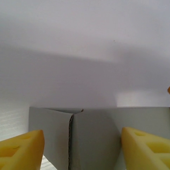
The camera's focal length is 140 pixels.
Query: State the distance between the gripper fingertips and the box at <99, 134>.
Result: 1.4 cm
